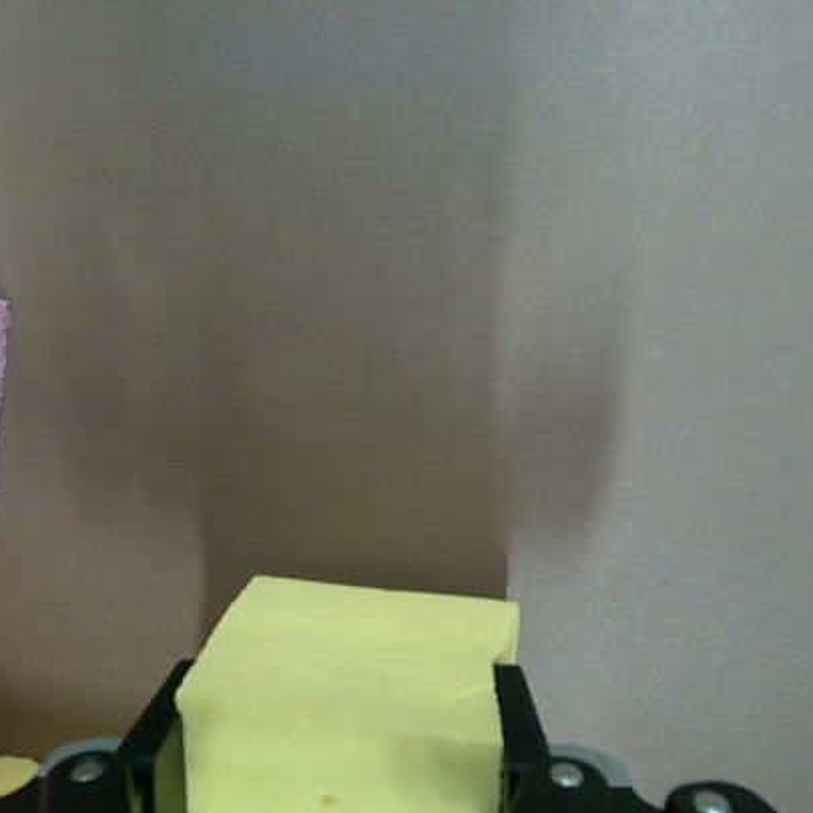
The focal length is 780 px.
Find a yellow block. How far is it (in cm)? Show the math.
Location: (340, 711)
Opposite edges: (185, 739), (499, 770)
Size in pixels = √((499 − 185)² + (770 − 739)²) = 316 px
Actual size ≈ 5.3 cm
Depth = focal length × actual size / size in pixels = 780 × 5.3 / 316 = 13.1 cm
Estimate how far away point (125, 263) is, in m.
0.186
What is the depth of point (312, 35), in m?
0.173
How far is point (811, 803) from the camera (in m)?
0.188
